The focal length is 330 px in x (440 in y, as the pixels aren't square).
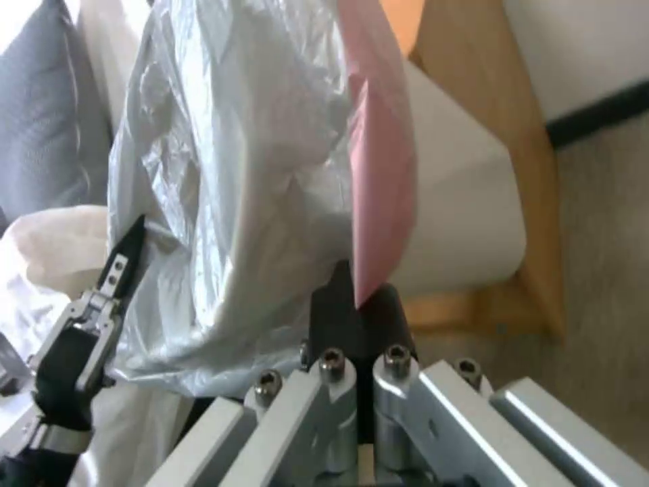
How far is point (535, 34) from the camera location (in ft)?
1.881

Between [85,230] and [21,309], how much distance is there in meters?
0.090

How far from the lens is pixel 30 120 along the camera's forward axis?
0.572 meters

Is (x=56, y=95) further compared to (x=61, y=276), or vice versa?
(x=56, y=95)

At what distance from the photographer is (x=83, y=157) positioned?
59.5 centimetres

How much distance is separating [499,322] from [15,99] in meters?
0.890

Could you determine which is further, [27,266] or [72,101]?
[72,101]

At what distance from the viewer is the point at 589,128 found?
25.08 inches

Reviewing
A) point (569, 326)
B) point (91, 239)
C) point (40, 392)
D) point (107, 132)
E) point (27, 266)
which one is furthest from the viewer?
point (107, 132)

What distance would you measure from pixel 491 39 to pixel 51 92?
2.378ft

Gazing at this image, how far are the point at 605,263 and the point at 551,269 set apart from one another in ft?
0.290

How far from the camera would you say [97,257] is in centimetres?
40.7

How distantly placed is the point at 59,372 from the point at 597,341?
2.156 feet

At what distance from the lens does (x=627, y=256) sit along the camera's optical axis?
1.679 ft

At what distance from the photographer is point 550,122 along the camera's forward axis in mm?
661

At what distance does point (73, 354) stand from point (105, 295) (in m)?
0.039

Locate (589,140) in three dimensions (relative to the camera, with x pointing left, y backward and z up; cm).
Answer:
(-51.7, -63.8, 15.1)

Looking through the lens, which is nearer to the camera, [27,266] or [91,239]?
[27,266]

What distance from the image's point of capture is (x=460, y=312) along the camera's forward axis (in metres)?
0.581

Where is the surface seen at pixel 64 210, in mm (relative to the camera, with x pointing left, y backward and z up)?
(324, -410, 31)

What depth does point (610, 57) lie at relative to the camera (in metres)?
0.561

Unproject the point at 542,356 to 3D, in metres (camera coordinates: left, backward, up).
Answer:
(-0.354, -0.530, -0.137)

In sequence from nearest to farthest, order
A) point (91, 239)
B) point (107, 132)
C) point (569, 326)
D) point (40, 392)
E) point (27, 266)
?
point (40, 392), point (27, 266), point (91, 239), point (569, 326), point (107, 132)
